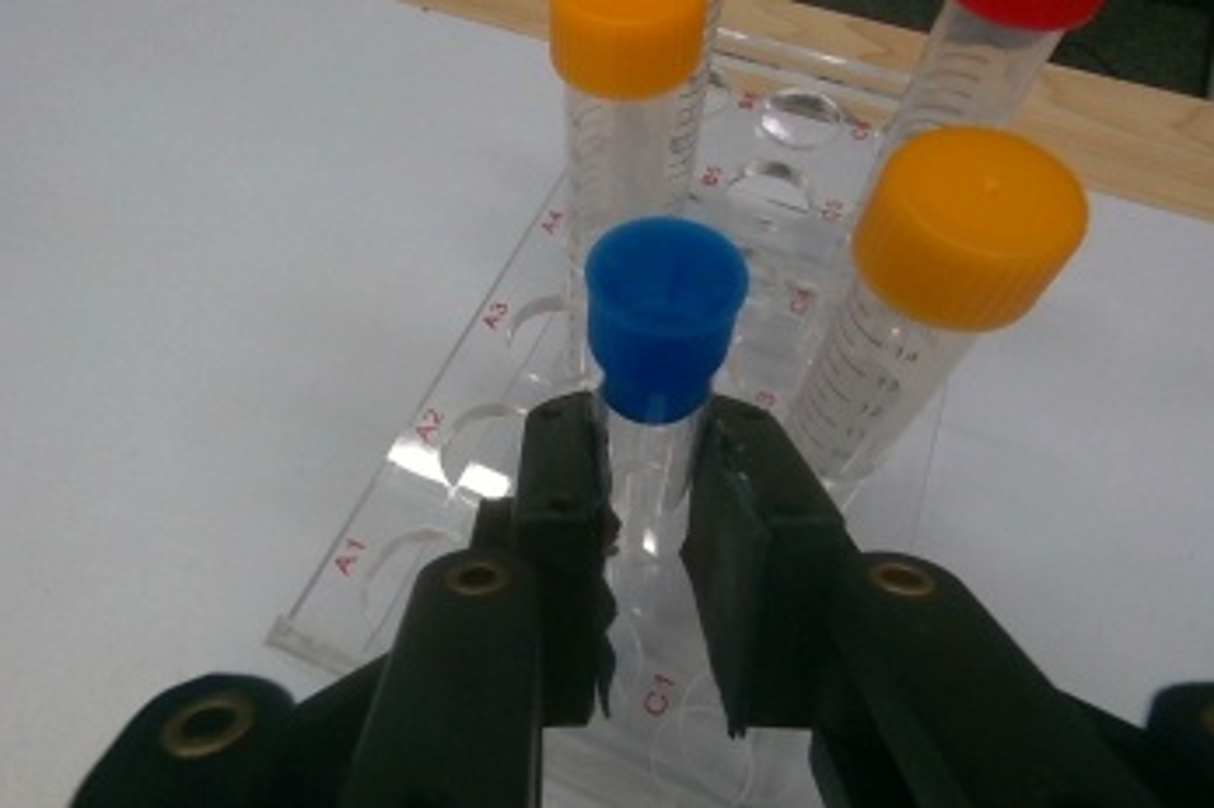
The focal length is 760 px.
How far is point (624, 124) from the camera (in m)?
0.107
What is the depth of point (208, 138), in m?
0.261
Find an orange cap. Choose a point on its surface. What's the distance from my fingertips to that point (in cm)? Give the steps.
Where the fingertips would meet: pixel (629, 463), depth ≈ 11.2 cm
Orange cap: pixel (624, 43), depth ≈ 9.6 cm
Ahead = object depth − fingertip depth = 9.6 − 11.2 = -1.6 cm
Right of the fingertips ≈ -0.2 cm
Down from the fingertips ≈ -5.4 cm
Distance = √(ahead² + right² + down²) = √((-1.6)² + (-0.2)² + (-5.4)²) = 5.6 cm
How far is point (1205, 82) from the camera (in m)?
1.250
